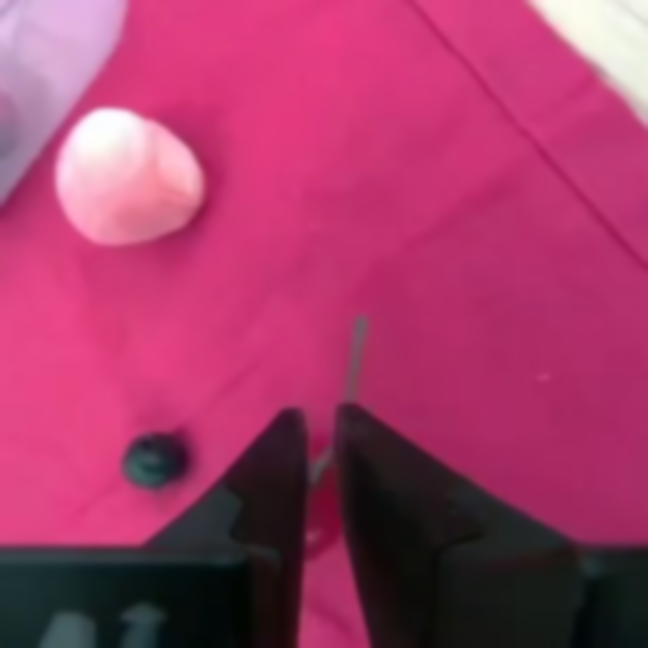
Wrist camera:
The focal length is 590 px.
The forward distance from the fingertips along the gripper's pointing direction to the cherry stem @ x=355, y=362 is 0.02 m.
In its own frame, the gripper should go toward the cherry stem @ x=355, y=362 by 0.01 m right and 0.01 m up.
